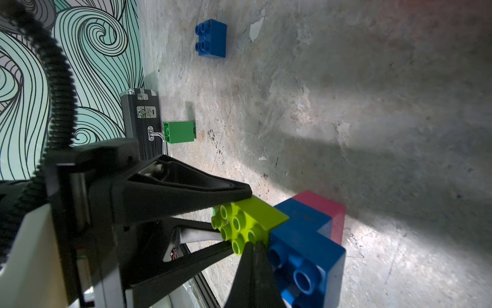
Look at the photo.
What is the distance between the camera and the small green lego brick at (180, 131)? Report lengths in centimeters. Reply in plain English. The camera depth at the small green lego brick at (180, 131) is 28.4 cm.
What offset, measured in the gripper's frame, separates the fingertips from the pink brick at (335, 211)? Report lengths in centimeters. Reply in plain English. To touch the pink brick at (335, 211), the robot must shift its gripper 5.4 cm right, 0.6 cm up and 2.3 cm forward.
the 3d offset from hand to the blue brick at (211, 31) in hand frame
Report lengths in centimeters. Reply in plain English. For the tool tip to get to the blue brick at (211, 31), move it 4.5 cm left, 11.4 cm up and 16.1 cm forward.
